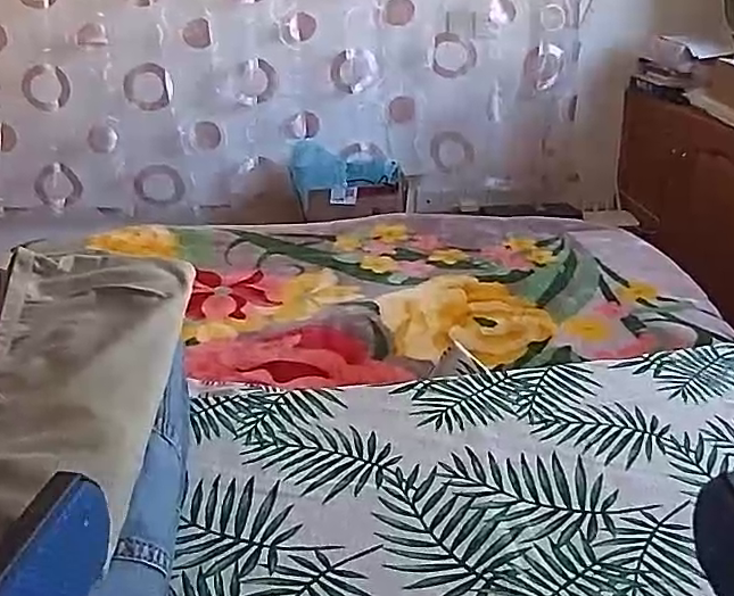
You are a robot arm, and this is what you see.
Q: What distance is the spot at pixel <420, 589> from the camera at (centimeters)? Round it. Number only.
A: 35
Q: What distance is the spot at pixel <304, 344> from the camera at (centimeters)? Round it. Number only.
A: 109
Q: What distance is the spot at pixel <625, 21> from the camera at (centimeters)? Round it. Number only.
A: 212
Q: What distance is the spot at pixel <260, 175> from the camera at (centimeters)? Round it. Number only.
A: 213
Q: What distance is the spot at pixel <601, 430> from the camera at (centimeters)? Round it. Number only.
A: 48
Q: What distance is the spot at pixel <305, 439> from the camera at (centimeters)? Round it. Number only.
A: 47
